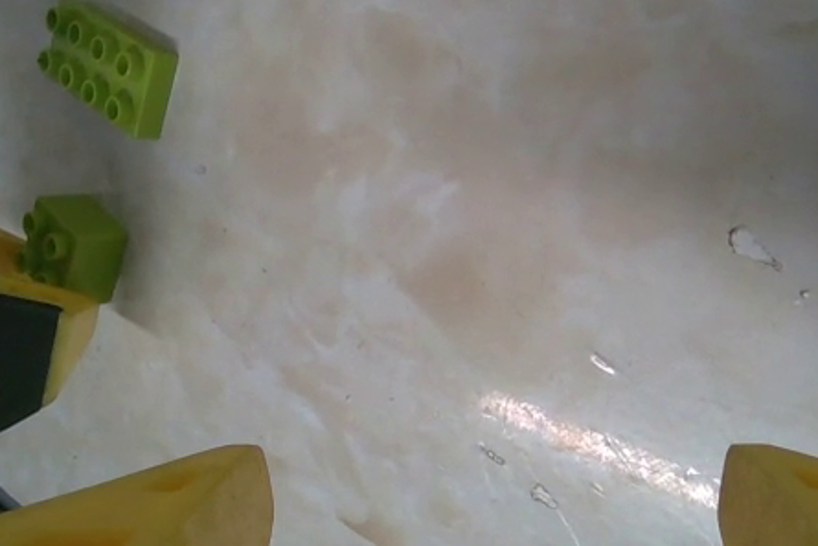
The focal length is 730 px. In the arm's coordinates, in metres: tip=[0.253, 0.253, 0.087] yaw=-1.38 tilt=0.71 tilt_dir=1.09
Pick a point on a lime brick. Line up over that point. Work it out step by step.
Lime brick: pixel (76, 241)
Where the gripper would land: (688, 361)
Error right in the picture ≈ -0.211 m
Error up in the picture ≈ 0.018 m
Picture right, in the arm's axes = (cos(yaw), sin(yaw)) = (cos(-1.38), sin(-1.38)) = (0.190, -0.982)
Picture up, in the arm's axes = (-sin(yaw), cos(yaw)) = (0.982, 0.190)
Move = error right * picture right + error up * picture up = -0.211 * (0.190, -0.982) + 0.018 * (0.982, 0.190) = (-0.022, 0.211) m
Goal = tip + move = (0.253, 0.253) + (-0.022, 0.211) = (0.231, 0.464) m
Length of the move = sqrt((-0.022)^2 + 0.211^2) = 0.212 m
Already lined up (within 0.02 m)? 0.212 >= 0.02, so no
